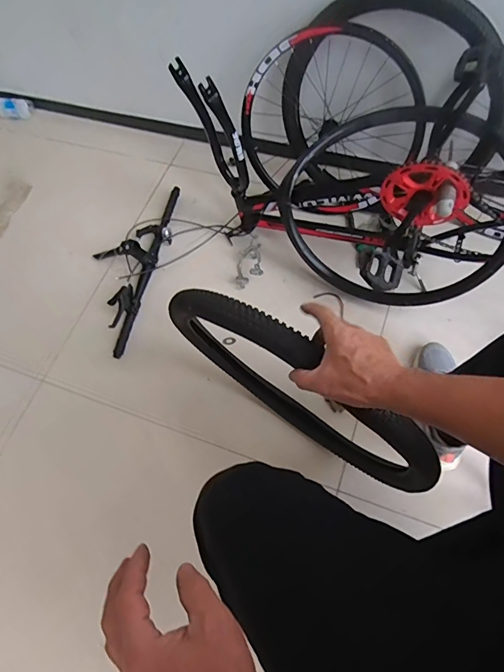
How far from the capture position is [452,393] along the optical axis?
39.3 cm

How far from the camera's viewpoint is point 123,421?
1026 mm

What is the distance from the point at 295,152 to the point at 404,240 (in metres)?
0.41

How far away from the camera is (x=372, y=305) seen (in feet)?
3.65

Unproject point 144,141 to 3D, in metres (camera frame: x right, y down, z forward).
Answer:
(-0.357, -0.645, 1.434)

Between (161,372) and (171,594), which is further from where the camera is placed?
(161,372)

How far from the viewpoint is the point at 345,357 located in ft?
1.56

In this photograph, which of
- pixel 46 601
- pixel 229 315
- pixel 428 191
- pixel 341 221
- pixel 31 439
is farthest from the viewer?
pixel 341 221

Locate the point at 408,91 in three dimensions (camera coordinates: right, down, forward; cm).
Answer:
(36.1, -56.3, 99.3)

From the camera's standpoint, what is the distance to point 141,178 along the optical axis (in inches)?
54.39

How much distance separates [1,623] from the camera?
934 millimetres

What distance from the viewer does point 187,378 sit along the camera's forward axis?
110.7 centimetres

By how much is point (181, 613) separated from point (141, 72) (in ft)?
4.95

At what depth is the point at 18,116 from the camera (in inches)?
59.57

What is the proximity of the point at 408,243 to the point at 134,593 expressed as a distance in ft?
3.26

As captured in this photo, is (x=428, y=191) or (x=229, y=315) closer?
(x=229, y=315)

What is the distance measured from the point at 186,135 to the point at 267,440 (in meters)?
1.05

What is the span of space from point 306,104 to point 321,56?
127mm

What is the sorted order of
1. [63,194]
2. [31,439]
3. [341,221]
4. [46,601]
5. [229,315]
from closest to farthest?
1. [229,315]
2. [46,601]
3. [31,439]
4. [341,221]
5. [63,194]

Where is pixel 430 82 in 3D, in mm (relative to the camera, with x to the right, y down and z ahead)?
(398, -564, 961)

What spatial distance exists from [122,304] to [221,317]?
63.6 cm

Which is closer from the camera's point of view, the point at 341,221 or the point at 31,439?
the point at 31,439

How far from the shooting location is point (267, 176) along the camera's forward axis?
4.053ft
